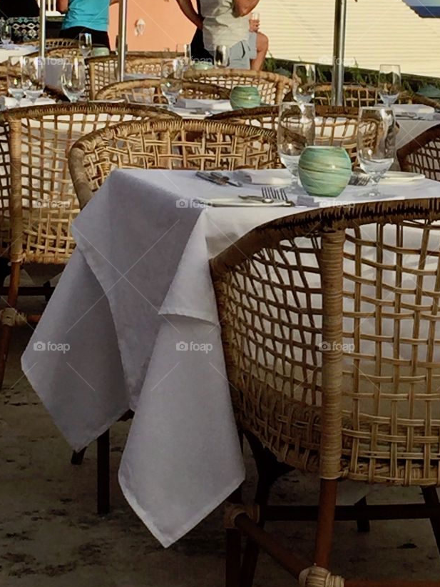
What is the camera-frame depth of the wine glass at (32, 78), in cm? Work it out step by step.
Opposite edges: (34, 55), (35, 102)
True size parallel to the image plane ≈ 17.6 cm
Apparent size = √((35 − 34)² + (102 − 55)²) = 47 px
Focal length ≈ 1320 px
Depth = focal length × true size / apparent size = 1320 × 17.6 / 47 = 494.3 cm
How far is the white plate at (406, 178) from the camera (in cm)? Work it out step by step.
Opposite edges: (382, 175), (424, 179)
True size parallel to the image plane ≈ 9.1 cm
Apparent size = √((424 − 382)² + (179 − 175)²) = 42 px
Depth = focal length × true size / apparent size = 1320 × 9.1 / 42 = 286.0 cm
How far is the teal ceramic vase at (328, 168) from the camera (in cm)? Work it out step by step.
Opposite edges: (298, 171), (351, 171)
True size parallel to the image plane ≈ 10.6 cm
Apparent size = 351 − 298 = 53 px
Depth = focal length × true size / apparent size = 1320 × 10.6 / 53 = 264.0 cm
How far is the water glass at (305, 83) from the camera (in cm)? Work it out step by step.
Opposite edges: (303, 63), (303, 102)
True size parallel to the image plane ≈ 13.0 cm
Apparent size = 102 − 63 = 39 px
Depth = focal length × true size / apparent size = 1320 × 13.0 / 39 = 440.0 cm
